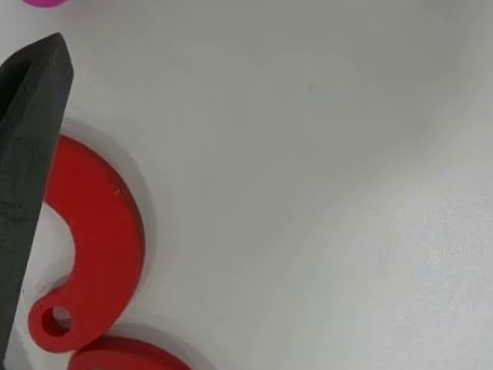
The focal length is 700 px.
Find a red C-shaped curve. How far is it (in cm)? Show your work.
Pixel: (90, 200)
Edge pixels: (77, 349), (104, 160)
Size in the image = sqrt((104 - 77)**2 + (349 - 160)**2) = 191 px
Physical size ~ 6.0 cm
Depth = focal length * physical size / size in the image = 700 * 6.0 / 191 = 22.0 cm
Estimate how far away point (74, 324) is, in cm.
21.6
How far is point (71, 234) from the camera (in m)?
0.213
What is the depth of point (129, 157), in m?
0.218
